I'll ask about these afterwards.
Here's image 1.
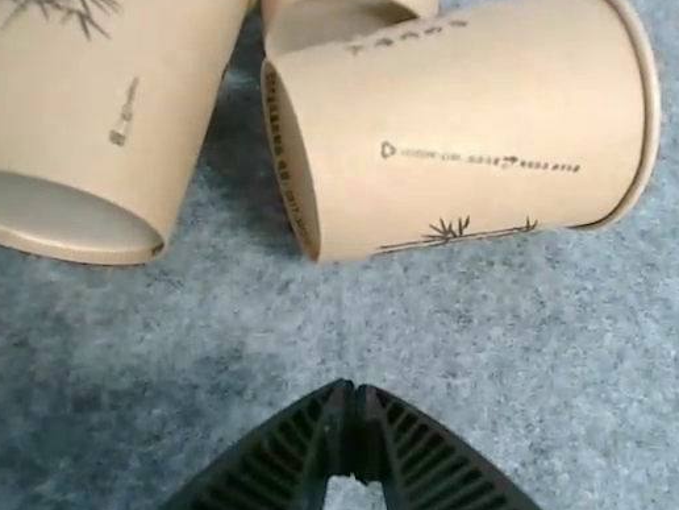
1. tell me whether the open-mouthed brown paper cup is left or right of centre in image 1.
right
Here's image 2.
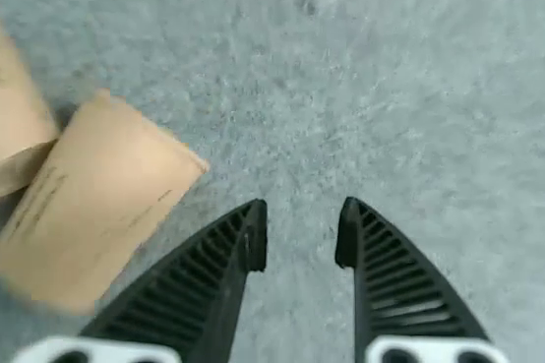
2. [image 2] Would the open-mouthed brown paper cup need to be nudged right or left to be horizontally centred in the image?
right
